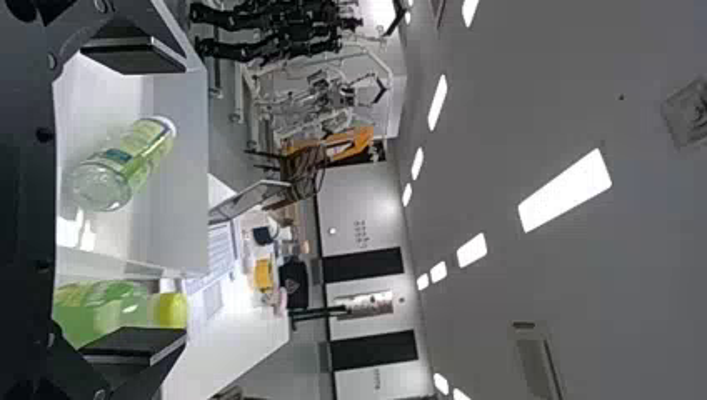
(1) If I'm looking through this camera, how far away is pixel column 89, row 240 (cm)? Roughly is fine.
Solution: 41 centimeters
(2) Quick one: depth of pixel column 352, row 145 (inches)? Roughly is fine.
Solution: 239 inches
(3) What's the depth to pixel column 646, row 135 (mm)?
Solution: 1888 millimeters
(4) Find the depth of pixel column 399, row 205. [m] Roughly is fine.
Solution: 6.93 meters
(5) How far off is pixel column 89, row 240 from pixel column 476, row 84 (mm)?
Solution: 4105 millimeters
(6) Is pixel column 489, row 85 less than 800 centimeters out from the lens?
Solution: yes
